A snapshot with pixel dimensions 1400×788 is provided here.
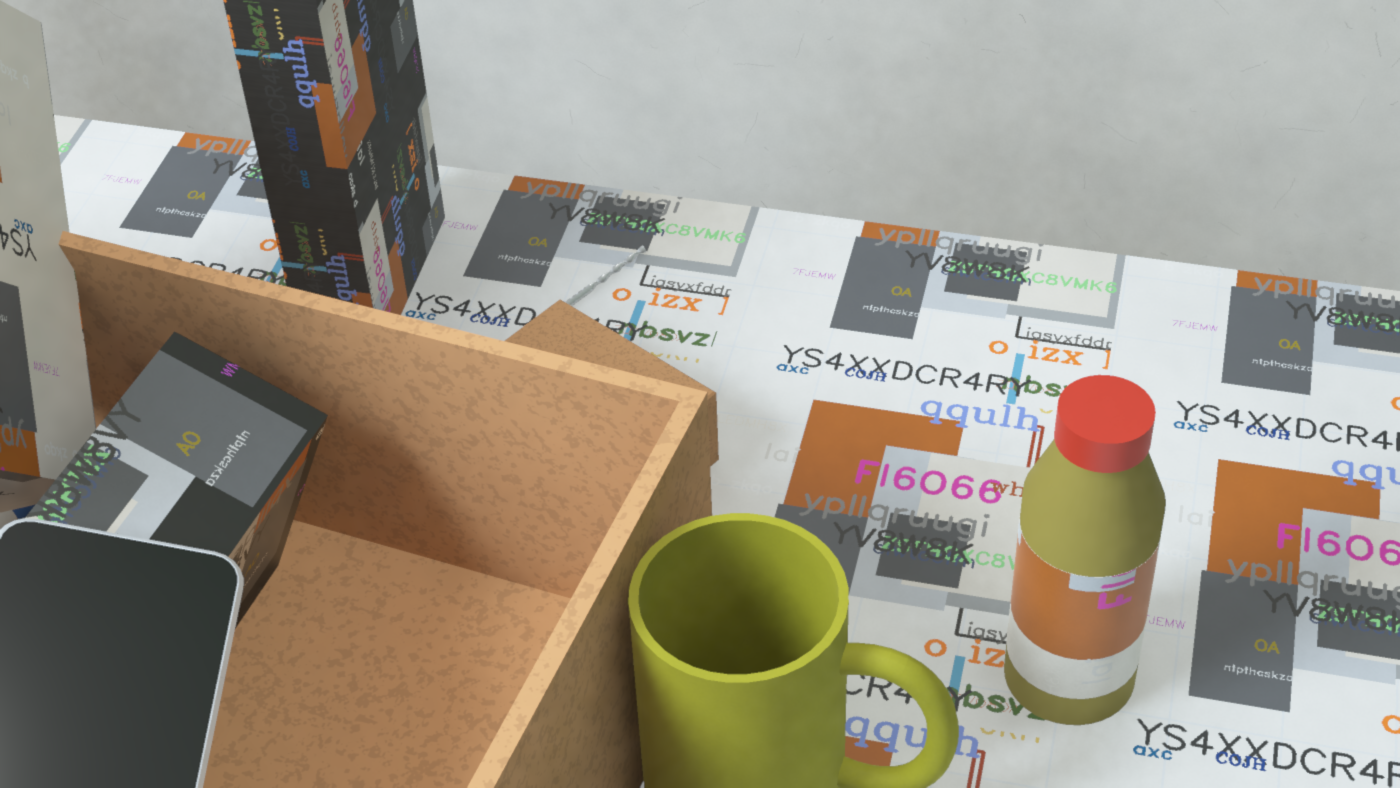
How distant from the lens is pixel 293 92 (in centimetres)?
80.2

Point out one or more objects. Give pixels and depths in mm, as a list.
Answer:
- mug (758, 623): 719 mm
- bottle (1086, 556): 691 mm

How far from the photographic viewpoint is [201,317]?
0.76m

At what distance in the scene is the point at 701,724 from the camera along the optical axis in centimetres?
65.7

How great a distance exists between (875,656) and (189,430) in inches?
9.29

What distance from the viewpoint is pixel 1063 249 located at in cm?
92.7

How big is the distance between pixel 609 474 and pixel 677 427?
0.180 feet

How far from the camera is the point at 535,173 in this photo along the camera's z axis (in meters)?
1.33

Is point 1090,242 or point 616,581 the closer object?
point 616,581

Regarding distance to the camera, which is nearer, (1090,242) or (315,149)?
(315,149)

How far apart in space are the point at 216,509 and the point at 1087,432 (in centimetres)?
27.6

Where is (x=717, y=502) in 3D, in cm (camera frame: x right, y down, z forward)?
(0.7, 4.1, 83.1)

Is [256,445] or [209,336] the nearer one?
[256,445]

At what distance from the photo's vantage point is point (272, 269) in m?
0.93

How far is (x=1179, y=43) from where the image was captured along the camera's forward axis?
1155 millimetres

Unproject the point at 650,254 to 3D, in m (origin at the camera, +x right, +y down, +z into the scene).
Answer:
(-0.021, -0.059, 0.933)

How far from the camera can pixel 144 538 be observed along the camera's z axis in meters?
0.69

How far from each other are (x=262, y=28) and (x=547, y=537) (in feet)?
0.68
